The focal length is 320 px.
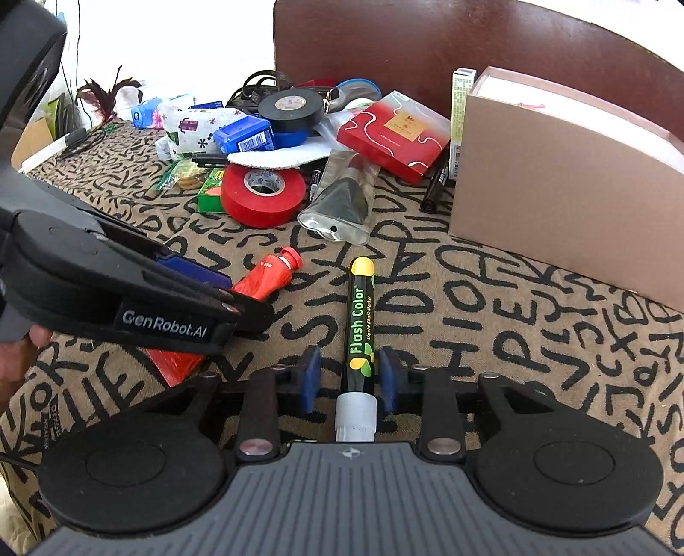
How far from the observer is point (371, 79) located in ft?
1.41

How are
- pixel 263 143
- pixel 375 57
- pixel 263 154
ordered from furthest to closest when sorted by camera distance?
pixel 375 57
pixel 263 143
pixel 263 154

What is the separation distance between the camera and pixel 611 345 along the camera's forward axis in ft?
0.53

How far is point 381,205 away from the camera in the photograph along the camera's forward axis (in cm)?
28.0

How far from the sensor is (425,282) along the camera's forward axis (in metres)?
0.21

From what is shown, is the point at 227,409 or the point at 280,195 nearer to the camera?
the point at 227,409

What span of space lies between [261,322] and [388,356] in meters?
0.08

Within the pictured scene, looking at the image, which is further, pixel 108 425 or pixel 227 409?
pixel 227 409

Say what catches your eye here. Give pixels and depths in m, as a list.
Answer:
- black marker (361, 326): 0.163 m

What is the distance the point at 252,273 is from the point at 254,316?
3.8cm

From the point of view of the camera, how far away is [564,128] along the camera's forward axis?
153mm

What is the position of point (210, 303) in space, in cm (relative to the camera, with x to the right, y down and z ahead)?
(-4.8, 0.8, 10.2)

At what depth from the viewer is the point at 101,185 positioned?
0.35m

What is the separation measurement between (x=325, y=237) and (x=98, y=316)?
18.4cm

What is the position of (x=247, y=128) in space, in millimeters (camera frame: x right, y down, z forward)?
(-107, -154, 290)

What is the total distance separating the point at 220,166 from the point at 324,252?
0.508 ft

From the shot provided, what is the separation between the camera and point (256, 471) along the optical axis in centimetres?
4.9

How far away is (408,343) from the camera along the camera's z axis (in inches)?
6.84
